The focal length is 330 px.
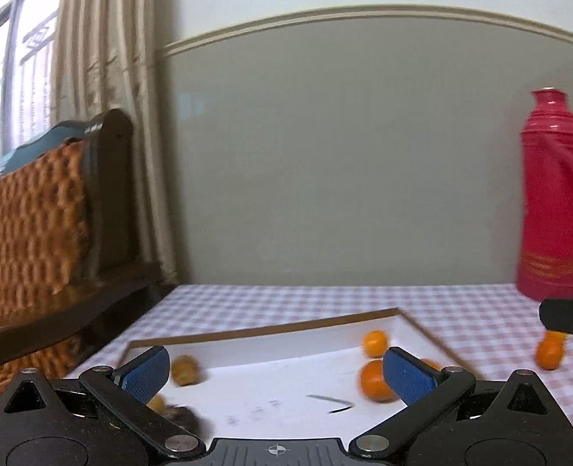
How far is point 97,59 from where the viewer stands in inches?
23.45

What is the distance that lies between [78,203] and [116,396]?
0.598 meters

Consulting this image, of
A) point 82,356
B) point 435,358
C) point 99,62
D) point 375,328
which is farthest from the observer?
point 99,62

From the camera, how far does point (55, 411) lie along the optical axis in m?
0.055

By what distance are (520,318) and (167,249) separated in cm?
69.0

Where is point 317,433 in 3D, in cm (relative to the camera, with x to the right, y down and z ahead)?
(2.8, 17.0, 24.0)

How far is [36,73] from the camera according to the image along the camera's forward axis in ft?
3.289

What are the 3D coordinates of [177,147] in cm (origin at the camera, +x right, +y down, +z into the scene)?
(-23.9, -19.6, 68.2)

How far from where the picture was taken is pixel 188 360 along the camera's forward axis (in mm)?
321

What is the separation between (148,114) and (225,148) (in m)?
0.189

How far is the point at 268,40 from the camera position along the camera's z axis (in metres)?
0.597

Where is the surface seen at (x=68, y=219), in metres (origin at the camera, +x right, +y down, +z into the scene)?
(-0.424, -0.039, 0.535)

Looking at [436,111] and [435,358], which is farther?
[436,111]

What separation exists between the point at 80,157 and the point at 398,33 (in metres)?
0.675

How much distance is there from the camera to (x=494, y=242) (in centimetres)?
56.1

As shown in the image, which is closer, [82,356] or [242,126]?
[82,356]

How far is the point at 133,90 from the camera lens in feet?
2.031

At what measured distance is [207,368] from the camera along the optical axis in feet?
1.138

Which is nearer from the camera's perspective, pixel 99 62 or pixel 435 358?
pixel 435 358

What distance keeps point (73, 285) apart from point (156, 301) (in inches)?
8.01

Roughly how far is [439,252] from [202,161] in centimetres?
52.4

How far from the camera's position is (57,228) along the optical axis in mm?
539

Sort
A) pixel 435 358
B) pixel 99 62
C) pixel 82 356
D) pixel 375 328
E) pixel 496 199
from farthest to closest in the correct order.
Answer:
1. pixel 99 62
2. pixel 496 199
3. pixel 82 356
4. pixel 375 328
5. pixel 435 358
